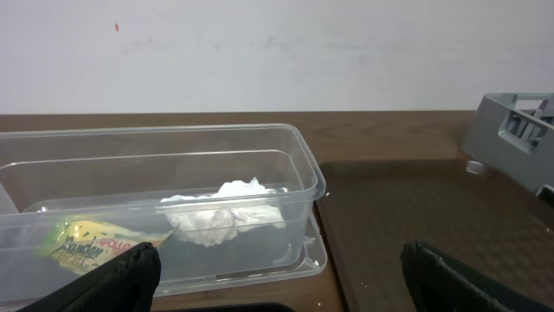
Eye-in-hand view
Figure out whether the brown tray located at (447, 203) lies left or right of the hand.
right

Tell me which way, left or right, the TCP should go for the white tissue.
left

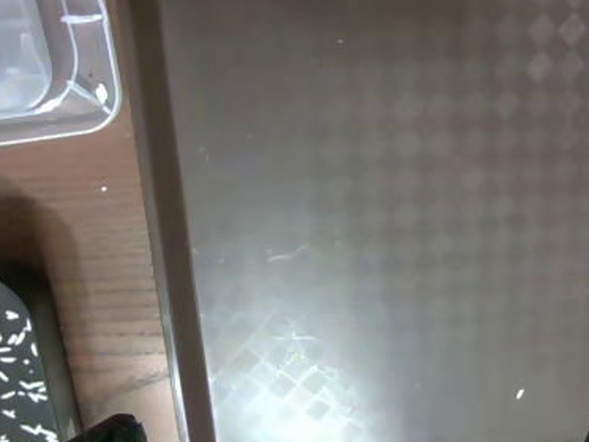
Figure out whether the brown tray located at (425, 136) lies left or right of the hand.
right

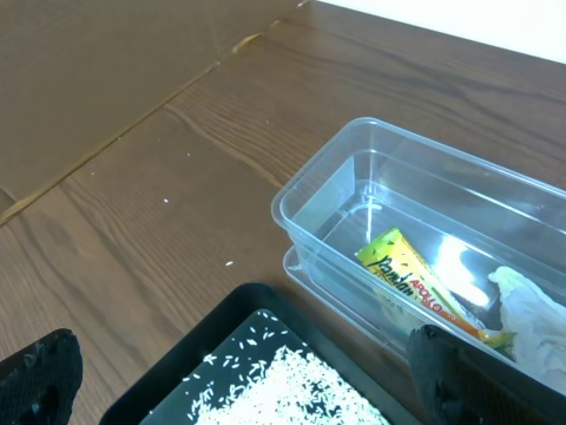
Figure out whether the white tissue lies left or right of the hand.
right

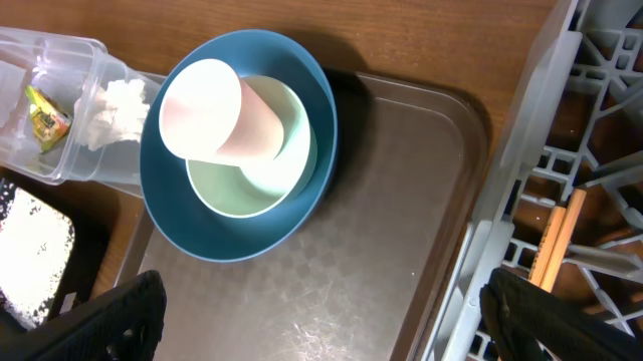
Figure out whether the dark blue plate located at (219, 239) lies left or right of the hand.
left

